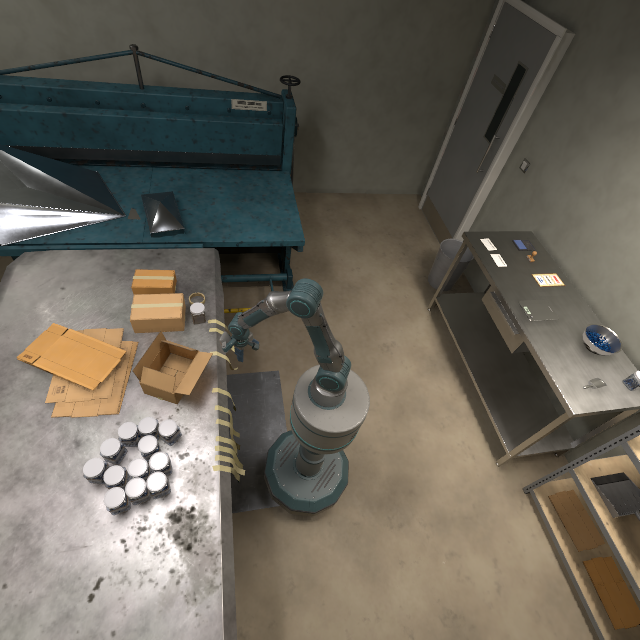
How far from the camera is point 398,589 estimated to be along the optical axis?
2.26 meters

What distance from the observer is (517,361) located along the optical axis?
3178 mm

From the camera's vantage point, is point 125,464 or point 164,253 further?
point 164,253

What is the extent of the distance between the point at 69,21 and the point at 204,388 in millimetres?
3135

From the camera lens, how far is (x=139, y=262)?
237.8 centimetres

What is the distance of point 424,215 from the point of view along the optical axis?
461.9cm

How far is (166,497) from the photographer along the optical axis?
160.5cm

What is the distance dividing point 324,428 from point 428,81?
12.078 ft

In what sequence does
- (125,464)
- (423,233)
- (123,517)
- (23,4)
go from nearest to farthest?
(123,517) → (125,464) → (23,4) → (423,233)

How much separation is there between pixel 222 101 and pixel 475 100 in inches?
89.16

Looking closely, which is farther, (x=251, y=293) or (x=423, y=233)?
(x=423, y=233)

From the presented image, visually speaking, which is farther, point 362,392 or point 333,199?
point 333,199

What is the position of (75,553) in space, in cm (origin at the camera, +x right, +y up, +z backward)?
(-89.9, -85.9, -144.8)

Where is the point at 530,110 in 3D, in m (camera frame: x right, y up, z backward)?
(1.625, 1.618, -3.039)

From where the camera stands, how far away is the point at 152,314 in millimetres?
2014

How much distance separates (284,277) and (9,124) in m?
2.18

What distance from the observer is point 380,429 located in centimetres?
286.2

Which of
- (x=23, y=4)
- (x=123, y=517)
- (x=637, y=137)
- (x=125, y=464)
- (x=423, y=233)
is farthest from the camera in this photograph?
(x=423, y=233)

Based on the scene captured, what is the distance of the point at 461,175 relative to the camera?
12.610ft

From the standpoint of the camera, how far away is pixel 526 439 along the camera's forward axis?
275.1cm

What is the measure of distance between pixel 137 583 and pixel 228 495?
0.42 metres

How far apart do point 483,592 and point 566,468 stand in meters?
0.88

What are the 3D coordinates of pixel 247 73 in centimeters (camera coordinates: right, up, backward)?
(-64.5, 219.1, -349.8)
